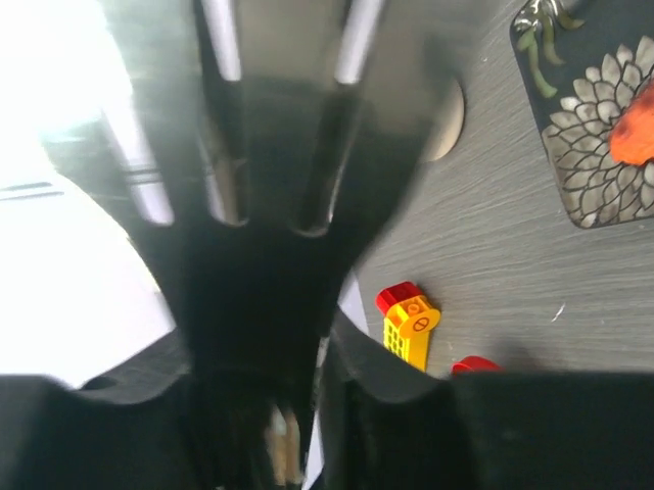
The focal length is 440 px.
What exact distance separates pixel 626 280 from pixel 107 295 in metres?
0.737

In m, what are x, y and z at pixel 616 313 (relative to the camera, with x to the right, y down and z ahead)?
(0.233, 0.056, 0.381)

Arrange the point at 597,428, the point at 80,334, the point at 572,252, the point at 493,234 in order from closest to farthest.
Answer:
1. the point at 597,428
2. the point at 572,252
3. the point at 493,234
4. the point at 80,334

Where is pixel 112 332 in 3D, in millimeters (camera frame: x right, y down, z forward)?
(-381, 156, 747)

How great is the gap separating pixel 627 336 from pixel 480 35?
0.307 m

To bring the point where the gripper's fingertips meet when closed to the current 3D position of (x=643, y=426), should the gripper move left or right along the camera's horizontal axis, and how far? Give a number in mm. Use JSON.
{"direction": "right", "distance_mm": 42}

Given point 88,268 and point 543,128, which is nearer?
point 543,128

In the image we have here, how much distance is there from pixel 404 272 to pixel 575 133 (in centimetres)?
34.1

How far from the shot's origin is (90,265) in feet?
2.463

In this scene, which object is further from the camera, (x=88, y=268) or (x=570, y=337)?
(x=88, y=268)

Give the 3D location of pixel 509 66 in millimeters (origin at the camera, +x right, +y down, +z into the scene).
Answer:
(170, -168, 436)

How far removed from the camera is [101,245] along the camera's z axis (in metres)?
0.764

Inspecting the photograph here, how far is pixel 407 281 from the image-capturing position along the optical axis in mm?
671

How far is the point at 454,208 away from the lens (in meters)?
0.545

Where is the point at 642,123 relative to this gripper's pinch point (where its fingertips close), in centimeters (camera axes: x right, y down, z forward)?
(22.2, -9.9, 16.0)

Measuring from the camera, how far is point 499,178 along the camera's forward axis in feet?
1.548

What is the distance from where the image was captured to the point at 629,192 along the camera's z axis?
1.113ft

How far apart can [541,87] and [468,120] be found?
0.115 metres

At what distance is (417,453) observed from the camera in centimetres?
4.7

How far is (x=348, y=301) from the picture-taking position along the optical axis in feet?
2.920

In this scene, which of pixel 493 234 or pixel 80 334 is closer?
pixel 493 234

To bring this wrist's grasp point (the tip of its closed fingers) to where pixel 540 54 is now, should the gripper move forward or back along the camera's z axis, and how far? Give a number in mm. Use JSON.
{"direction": "forward", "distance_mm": 233}

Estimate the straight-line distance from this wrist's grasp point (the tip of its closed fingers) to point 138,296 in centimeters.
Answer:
70.6

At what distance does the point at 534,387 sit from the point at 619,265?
39.9 centimetres

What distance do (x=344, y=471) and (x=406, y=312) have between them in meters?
0.535

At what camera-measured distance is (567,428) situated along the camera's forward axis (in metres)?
0.033

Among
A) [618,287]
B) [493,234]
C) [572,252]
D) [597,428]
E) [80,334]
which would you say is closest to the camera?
[597,428]
